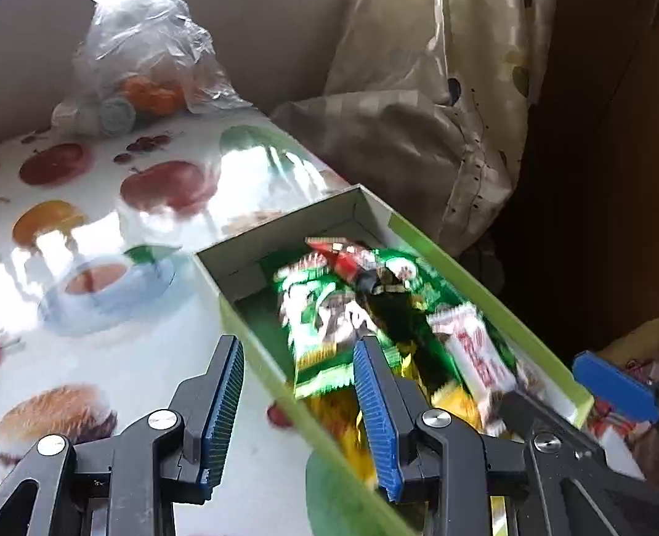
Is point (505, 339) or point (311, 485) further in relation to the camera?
point (505, 339)

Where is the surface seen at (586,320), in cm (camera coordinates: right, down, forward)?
(63.3, 13.4, 76.8)

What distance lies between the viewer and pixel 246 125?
410mm

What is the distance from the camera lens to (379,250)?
0.938ft

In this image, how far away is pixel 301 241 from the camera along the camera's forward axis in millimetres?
289

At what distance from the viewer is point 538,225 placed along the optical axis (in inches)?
31.84

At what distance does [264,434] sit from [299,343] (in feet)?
0.187

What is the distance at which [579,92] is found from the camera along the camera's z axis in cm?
55.9

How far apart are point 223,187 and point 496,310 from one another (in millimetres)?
251

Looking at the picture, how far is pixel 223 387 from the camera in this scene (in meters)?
0.092

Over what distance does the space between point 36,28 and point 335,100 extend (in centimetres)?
47.9

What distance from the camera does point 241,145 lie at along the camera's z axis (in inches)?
15.06

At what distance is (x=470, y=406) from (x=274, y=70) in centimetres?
59.3

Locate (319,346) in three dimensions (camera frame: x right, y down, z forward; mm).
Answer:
(-5, 41, 194)

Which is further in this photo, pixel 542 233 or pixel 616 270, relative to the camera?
pixel 542 233

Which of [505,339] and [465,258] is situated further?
[465,258]

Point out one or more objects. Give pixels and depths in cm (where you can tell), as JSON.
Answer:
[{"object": "green box", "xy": [264, 350]}, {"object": "fruit-print table", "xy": [64, 307], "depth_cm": 22.0}]

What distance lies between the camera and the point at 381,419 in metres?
0.083
